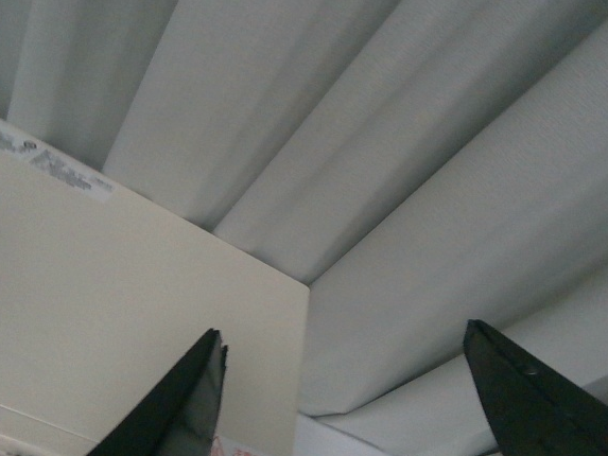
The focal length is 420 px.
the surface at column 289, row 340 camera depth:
0.328 m
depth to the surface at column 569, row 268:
0.344 m
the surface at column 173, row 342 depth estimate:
0.267 m
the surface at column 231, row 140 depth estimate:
0.302 m
